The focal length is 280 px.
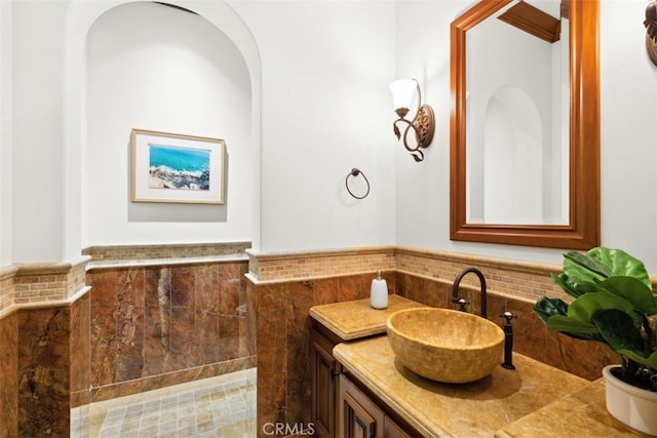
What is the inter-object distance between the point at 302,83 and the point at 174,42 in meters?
1.65

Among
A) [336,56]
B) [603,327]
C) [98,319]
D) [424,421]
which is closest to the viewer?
[603,327]

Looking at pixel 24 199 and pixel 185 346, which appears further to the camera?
pixel 185 346

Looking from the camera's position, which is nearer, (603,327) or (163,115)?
(603,327)

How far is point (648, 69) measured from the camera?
0.89m

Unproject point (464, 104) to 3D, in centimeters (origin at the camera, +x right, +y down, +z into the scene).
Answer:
(69, -59, 145)

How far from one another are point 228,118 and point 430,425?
2.72m

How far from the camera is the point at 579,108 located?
1.03 m

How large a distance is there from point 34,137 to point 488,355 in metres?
1.86

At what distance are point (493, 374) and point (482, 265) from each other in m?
0.49

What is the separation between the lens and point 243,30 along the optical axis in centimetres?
152

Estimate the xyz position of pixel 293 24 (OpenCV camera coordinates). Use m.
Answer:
(-0.20, -1.10, 1.60)

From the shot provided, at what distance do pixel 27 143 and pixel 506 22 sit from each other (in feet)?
6.97

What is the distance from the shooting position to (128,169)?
2340mm

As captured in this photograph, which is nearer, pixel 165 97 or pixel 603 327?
pixel 603 327

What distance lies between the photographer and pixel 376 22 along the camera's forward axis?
183 centimetres

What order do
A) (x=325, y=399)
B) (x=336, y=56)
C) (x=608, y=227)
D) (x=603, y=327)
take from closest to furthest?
1. (x=603, y=327)
2. (x=608, y=227)
3. (x=325, y=399)
4. (x=336, y=56)

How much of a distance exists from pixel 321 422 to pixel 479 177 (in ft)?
4.95

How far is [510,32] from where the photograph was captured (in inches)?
50.7

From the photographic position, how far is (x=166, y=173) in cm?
244

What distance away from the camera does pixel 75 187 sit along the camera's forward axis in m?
1.31

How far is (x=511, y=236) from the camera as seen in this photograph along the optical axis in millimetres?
1241

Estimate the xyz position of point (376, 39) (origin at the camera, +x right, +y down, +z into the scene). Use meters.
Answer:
(0.31, -1.16, 1.83)
